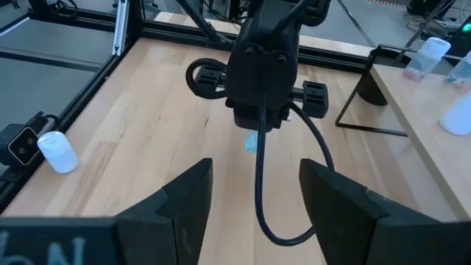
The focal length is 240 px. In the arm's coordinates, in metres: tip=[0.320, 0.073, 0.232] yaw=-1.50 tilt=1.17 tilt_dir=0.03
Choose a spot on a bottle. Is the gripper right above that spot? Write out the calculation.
Bottle: at (425, 59)
Spot straight below the gripper: below the image
Error right in the image ≈ 0.300 m
Error up in the image ≈ 0.286 m
Image right, in the arm's axes = (cos(yaw), sin(yaw)) = (cos(-1.50), sin(-1.50)) = (0.071, -0.997)
Image up, in the arm's axes = (-sin(yaw), cos(yaw)) = (0.997, 0.071)
Move = error right · image right + error up · image up = 0.300 · (0.071, -0.997) + 0.286 · (0.997, 0.071) = (0.306, -0.279) m
New position = tip + move = (0.320, 0.073) + (0.306, -0.279) = (0.626, -0.206) m
Length of the move = √(0.306² + (-0.279)²) = 0.414 m
Lined up (within 0.02 m)? 0.414 ≥ 0.02, so no
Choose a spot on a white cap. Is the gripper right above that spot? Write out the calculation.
White cap: at (436, 47)
Spot straight below the gripper: below the image
Error right in the image ≈ 0.303 m
Error up in the image ≈ 0.287 m
Image right, in the arm's axes = (cos(yaw), sin(yaw)) = (cos(-1.50), sin(-1.50)) = (0.071, -0.997)
Image up, in the arm's axes = (-sin(yaw), cos(yaw)) = (0.997, 0.071)
Move = error right · image right + error up · image up = 0.303 · (0.071, -0.997) + 0.287 · (0.997, 0.071) = (0.308, -0.282) m
New position = tip + move = (0.320, 0.073) + (0.308, -0.282) = (0.628, -0.209) m
Length of the move = √(0.308² + (-0.282)²) = 0.418 m
Lined up (within 0.02 m)? 0.418 ≥ 0.02, so no
